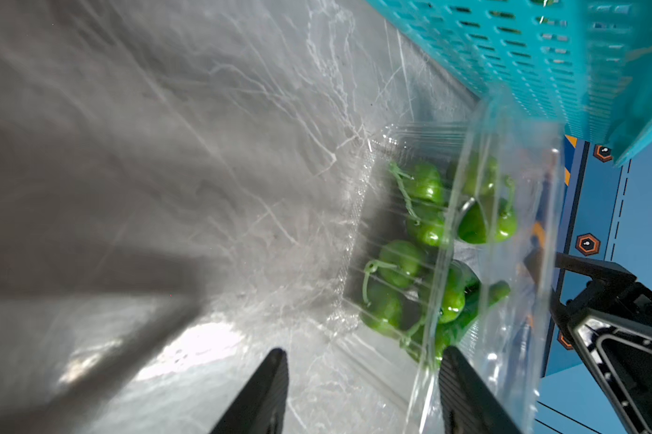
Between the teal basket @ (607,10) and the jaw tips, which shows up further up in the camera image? The teal basket @ (607,10).
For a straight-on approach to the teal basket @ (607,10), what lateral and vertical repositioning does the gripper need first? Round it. Right: 2 inches and up: 4 inches.
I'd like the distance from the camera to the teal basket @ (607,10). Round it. 3 inches.
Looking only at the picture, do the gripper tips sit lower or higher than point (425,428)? Higher.
